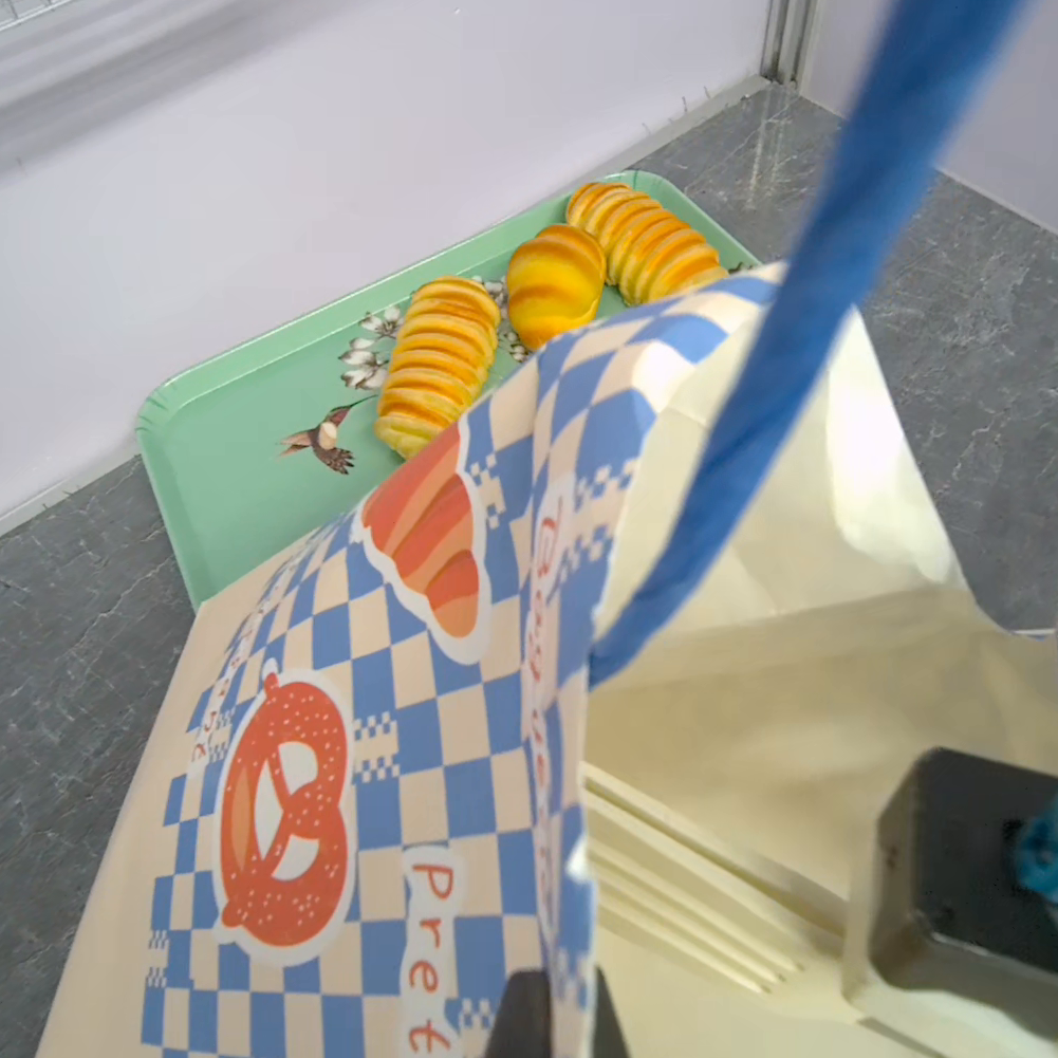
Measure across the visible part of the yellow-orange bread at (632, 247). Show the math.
Real size ≈ 5.7 cm
Endpoints: (609, 266), (674, 215)
Size in pixels = √((674 - 609)² + (266 - 215)²) = 83 px
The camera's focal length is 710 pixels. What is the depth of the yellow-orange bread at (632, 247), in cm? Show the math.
Distance = focal length × real size / size in pixels = 710 × 5.7 / 83 = 48.8 cm
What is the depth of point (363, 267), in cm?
56.8
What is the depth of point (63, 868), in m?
0.384
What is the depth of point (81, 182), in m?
0.427
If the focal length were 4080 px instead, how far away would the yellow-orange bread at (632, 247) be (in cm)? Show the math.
Distance = focal length × real size / size in pixels = 4080 × 5.7 / 83 = 280.2 cm
